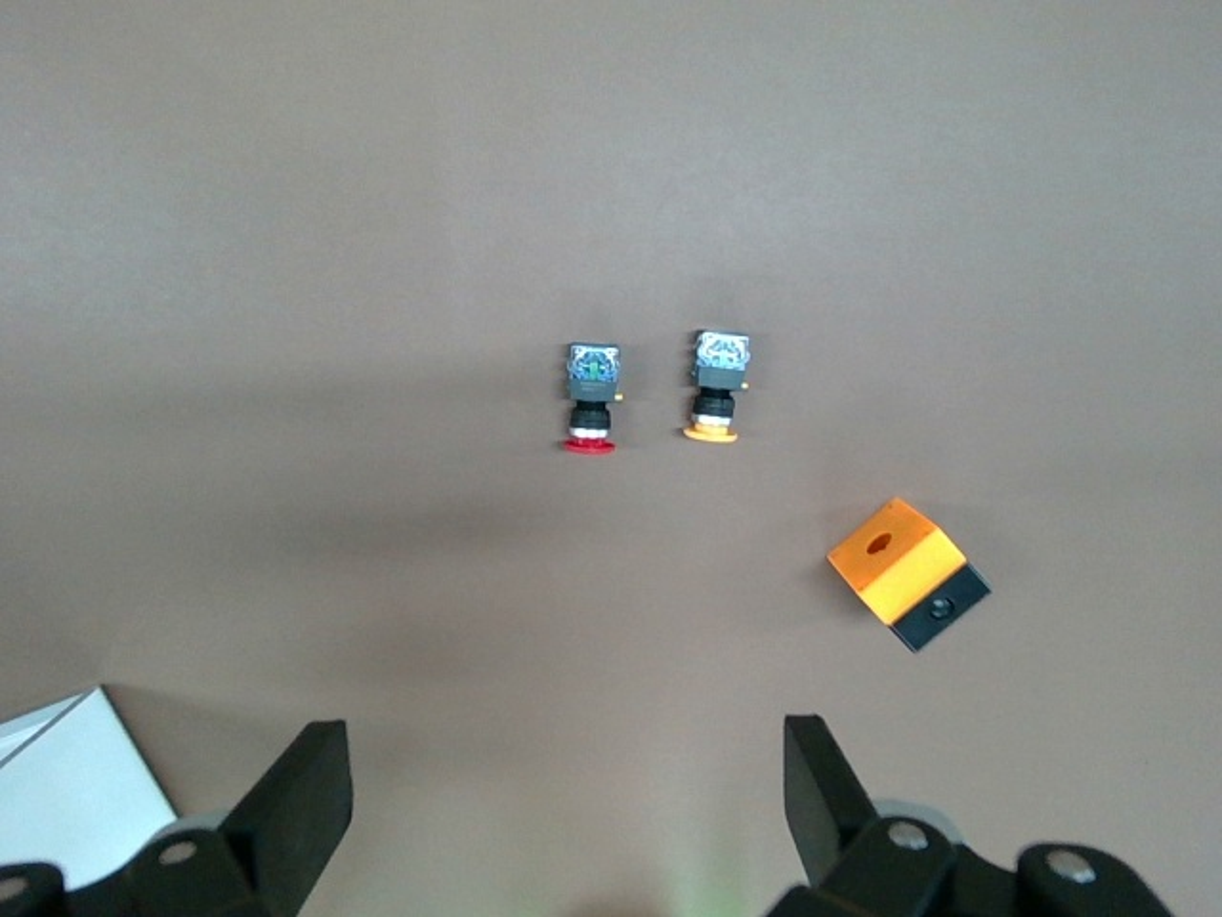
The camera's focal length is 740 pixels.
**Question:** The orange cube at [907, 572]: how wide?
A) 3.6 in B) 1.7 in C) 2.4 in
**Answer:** A

